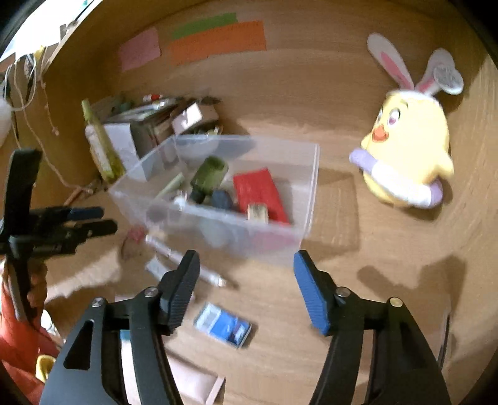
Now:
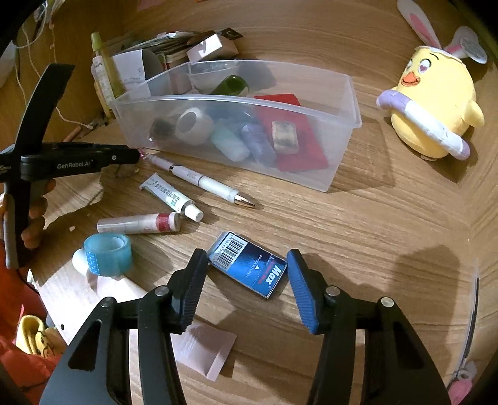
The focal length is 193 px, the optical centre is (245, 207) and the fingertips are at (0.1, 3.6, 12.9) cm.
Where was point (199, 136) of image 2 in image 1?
[187, 225]
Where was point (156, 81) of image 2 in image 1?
[148, 161]
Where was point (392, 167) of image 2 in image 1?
[360, 228]
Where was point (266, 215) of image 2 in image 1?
[242, 294]
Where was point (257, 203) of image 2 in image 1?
[235, 285]
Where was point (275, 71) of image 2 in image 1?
[252, 143]
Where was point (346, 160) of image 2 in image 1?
[314, 233]
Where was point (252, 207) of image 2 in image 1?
[231, 289]
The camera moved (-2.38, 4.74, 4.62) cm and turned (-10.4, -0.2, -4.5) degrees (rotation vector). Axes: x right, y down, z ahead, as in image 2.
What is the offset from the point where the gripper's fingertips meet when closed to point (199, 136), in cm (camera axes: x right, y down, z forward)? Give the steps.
Same point in image 1: (187, 225)
Lens distortion: too large to triangulate
Estimated depth ≈ 16.9 cm
Right of the camera ≈ -4.3 cm
Down from the camera ≈ -6.6 cm
From the fingertips = (right, down, depth) - fingertips = (-4.3, -6.6, 16.9) - (0.1, 3.6, 12.9) = (-4.4, -10.2, 4.0) cm
Is that point where the fingertips would close? no
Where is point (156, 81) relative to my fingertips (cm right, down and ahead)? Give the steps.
Same point in image 1: (148, 161)
Lens distortion: too large to triangulate
Estimated depth ≈ 21.0 cm
Right of the camera ≈ -12.6 cm
Down from the camera ≈ -17.9 cm
From the fingertips = (right, down, depth) - fingertips = (-12.6, -17.9, 21.0) - (0.1, 3.6, 12.9) = (-12.7, -21.5, 8.1) cm
Is that point where the fingertips would close? no
